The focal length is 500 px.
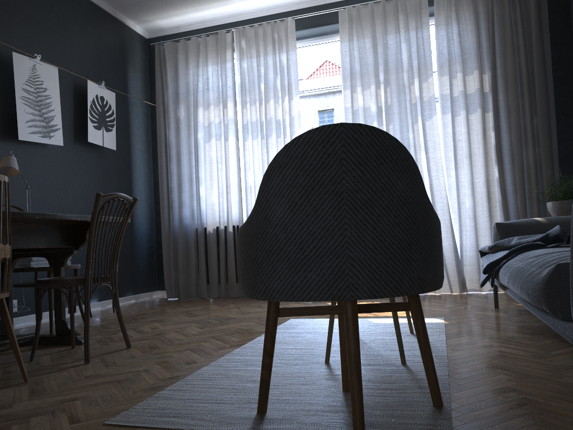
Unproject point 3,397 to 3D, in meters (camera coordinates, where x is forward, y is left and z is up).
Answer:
(1.84, 1.05, -0.65)

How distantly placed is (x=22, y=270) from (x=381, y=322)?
7.73 ft

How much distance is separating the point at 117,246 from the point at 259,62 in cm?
306

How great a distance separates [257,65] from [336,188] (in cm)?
407

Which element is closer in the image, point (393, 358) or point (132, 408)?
point (132, 408)

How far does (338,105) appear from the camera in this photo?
5.22 meters

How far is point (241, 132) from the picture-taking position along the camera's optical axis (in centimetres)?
510

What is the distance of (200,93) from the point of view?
209 inches

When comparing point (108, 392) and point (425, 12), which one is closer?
point (108, 392)

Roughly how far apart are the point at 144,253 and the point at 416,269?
443 cm

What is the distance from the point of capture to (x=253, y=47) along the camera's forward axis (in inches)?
201

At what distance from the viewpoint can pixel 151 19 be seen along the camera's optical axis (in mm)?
5331

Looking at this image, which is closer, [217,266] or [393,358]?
[393,358]

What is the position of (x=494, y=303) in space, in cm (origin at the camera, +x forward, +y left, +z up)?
(341, -143, -55)

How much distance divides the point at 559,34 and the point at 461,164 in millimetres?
1457

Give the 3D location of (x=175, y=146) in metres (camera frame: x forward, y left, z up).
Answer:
(5.31, 1.18, 0.82)

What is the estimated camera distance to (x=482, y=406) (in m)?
1.47

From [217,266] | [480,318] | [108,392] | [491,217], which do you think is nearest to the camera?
[108,392]

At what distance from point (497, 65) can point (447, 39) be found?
1.65 feet

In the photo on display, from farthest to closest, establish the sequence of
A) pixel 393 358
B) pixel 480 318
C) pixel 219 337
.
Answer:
pixel 480 318
pixel 219 337
pixel 393 358

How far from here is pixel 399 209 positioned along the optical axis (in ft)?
4.33

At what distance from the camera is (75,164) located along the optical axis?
4.41 metres

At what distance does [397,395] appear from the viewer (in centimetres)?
160
